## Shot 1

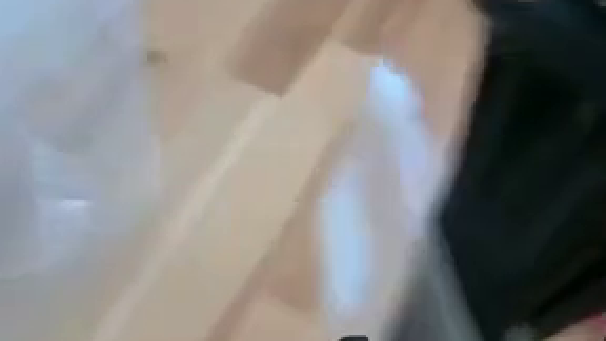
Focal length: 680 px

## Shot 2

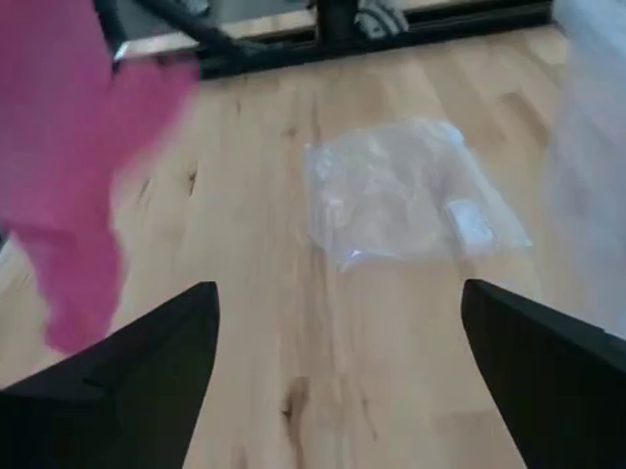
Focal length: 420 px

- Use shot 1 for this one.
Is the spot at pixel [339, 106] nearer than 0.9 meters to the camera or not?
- Yes.
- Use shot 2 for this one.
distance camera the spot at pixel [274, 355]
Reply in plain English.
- Along the camera's viewing axis, the spot at pixel [274, 355] is 0.286 meters out.
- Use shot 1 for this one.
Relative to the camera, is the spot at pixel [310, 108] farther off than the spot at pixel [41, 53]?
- Yes.
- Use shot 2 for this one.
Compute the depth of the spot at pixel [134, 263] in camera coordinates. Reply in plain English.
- The spot at pixel [134, 263] lies at roughly 0.360 meters from the camera.
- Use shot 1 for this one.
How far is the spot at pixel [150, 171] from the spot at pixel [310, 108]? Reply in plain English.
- The distance from the spot at pixel [150, 171] to the spot at pixel [310, 108] is 0.090 meters.
